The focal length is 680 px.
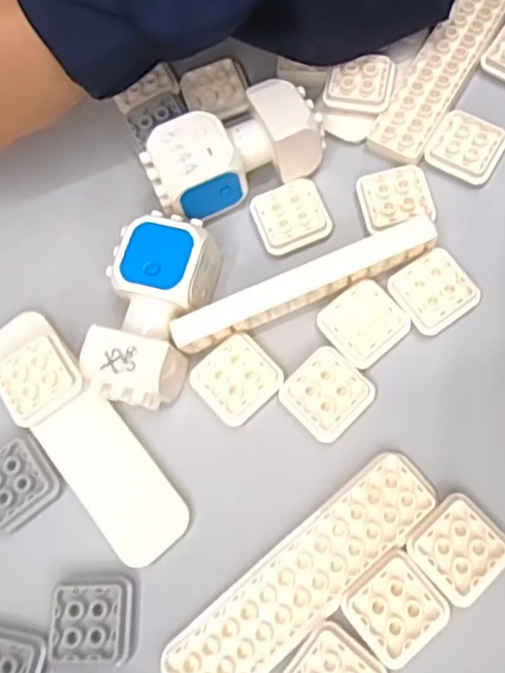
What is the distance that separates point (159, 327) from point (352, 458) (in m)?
0.084

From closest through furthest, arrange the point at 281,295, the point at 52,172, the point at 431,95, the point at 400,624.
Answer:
the point at 400,624
the point at 281,295
the point at 431,95
the point at 52,172

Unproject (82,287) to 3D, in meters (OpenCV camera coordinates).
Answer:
(-0.068, -0.021, 0.283)

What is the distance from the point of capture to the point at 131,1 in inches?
8.77

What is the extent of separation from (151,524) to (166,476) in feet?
0.055

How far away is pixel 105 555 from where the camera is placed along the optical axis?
0.250 metres

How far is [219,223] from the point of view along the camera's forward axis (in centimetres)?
28.3

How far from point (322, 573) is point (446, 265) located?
11.9 centimetres

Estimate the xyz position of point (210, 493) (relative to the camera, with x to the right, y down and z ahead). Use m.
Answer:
(-0.014, 0.055, 0.249)

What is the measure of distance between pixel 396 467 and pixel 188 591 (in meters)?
0.083

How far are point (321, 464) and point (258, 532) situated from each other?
0.032 metres

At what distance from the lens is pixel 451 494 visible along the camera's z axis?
0.757 ft

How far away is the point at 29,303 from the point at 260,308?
4.01 inches

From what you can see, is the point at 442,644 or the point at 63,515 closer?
the point at 442,644

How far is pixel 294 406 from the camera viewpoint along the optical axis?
0.246 metres

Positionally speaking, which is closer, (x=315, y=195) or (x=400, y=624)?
(x=400, y=624)

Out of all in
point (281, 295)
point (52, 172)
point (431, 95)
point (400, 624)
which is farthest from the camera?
point (52, 172)

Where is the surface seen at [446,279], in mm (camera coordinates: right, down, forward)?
(73, -22, 249)

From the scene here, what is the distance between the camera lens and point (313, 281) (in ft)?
0.803

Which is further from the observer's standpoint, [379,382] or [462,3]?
[462,3]

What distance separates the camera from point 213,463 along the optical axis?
252 mm

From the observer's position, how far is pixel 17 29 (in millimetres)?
227

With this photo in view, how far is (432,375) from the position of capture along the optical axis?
0.250 meters
